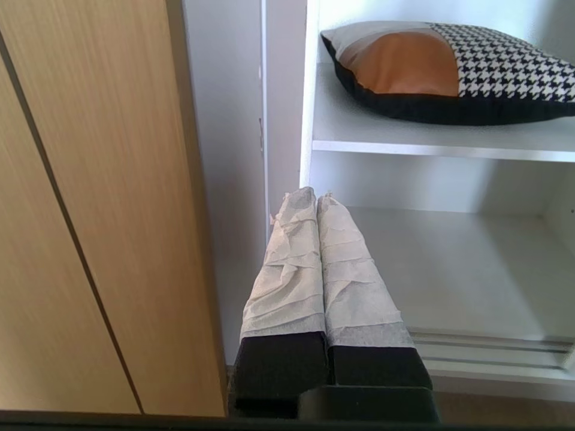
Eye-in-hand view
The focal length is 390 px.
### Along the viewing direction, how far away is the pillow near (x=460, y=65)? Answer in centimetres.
It's about 65.2 cm away.

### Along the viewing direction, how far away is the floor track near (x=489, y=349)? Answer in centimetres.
It's about 87.4 cm away.

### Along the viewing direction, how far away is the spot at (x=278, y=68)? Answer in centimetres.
It's about 47.4 cm away.

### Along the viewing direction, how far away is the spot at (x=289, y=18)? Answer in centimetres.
It's about 44.1 cm away.

